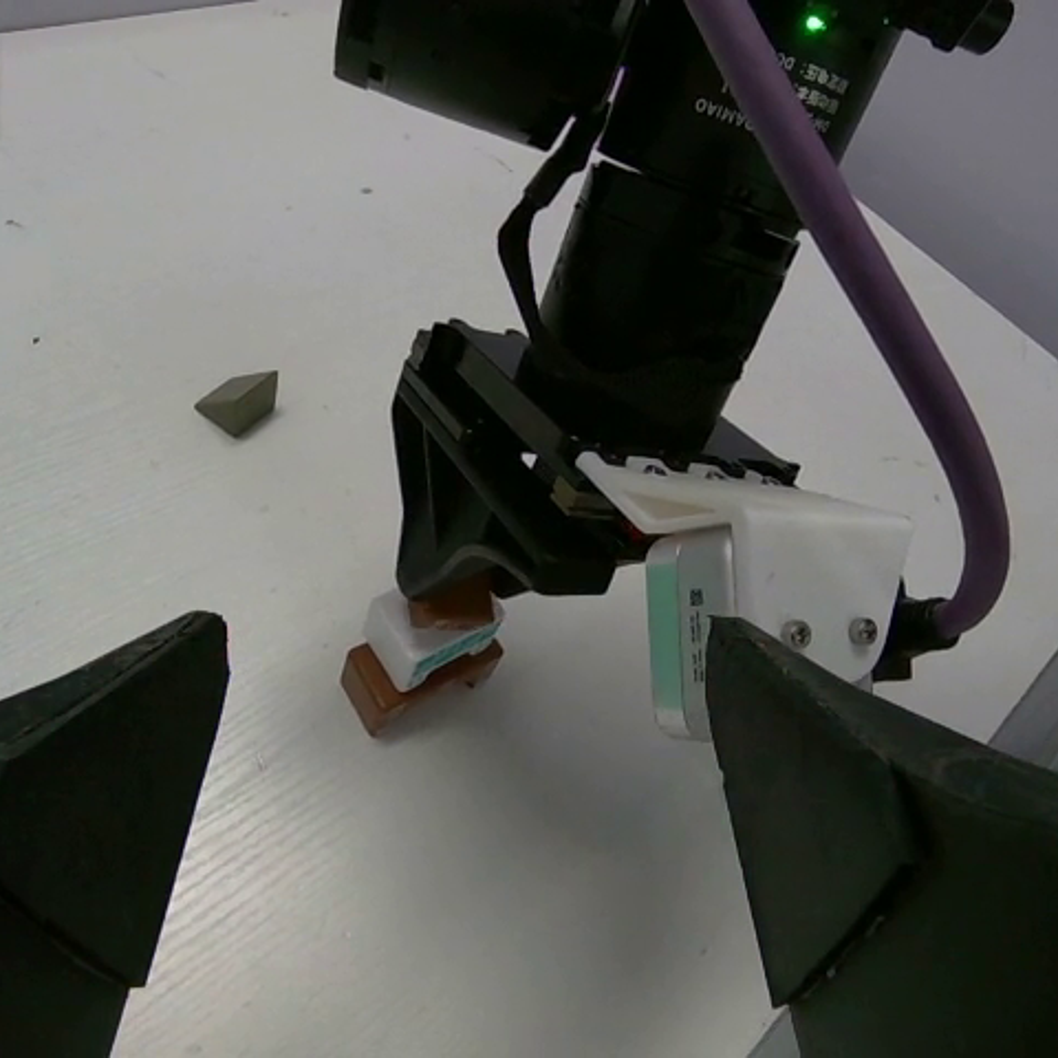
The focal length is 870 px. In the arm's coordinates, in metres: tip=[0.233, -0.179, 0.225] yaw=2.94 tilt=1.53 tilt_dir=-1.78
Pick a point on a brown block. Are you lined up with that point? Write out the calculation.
Brown block: pixel (461, 607)
Where the gripper would land if it went straight down: (326, 922)
Error right in the picture ≈ 0.029 m
Error up in the picture ≈ 0.094 m
Picture right, in the arm's axes = (cos(yaw), sin(yaw)) = (cos(2.94), sin(2.94)) = (-0.980, 0.200)
Picture up, in the arm's axes = (-sin(yaw), cos(yaw)) = (-0.200, -0.980)
Move = error right × picture right + error up × picture up = 0.029 × (-0.980, 0.200) + 0.094 × (-0.200, -0.980) = (-0.047, -0.086) m
Goal = tip + move = (0.233, -0.179) + (-0.047, -0.086) = (0.186, -0.265) m
Distance to move = √((-0.047)² + (-0.086)²) = 0.098 m
Lined up (within 0.02 m)? 0.098 ≥ 0.02, so no
